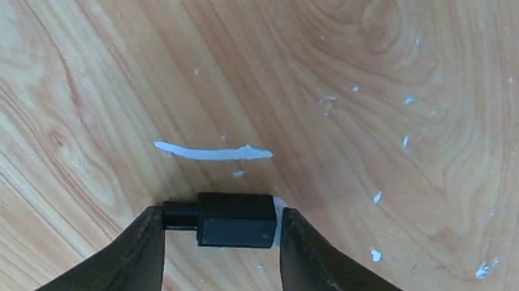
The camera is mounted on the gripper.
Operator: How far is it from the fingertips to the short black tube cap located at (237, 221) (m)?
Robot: 0.012 m
